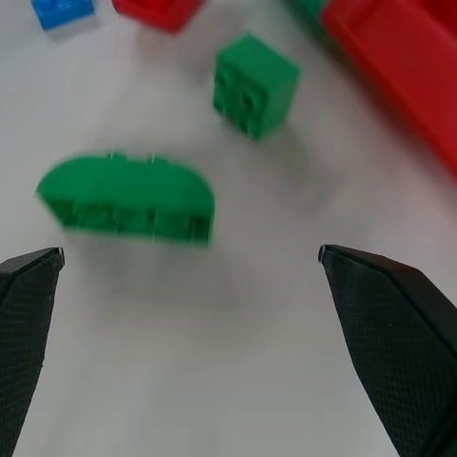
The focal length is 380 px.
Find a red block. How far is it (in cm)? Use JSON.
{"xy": [168, 14], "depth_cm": 19.0}
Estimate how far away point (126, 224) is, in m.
0.151
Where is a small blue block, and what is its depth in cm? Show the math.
Pixel: (54, 13)
Endpoints: (37, 15), (87, 15)
Apparent size = 87 − 37 = 50 px
True size ≈ 2.8 cm
Depth = focal length × true size / apparent size = 380 × 2.8 / 50 = 21.3 cm
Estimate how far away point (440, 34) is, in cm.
13.9
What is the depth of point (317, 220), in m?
0.160
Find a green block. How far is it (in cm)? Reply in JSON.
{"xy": [255, 80], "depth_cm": 15.5}
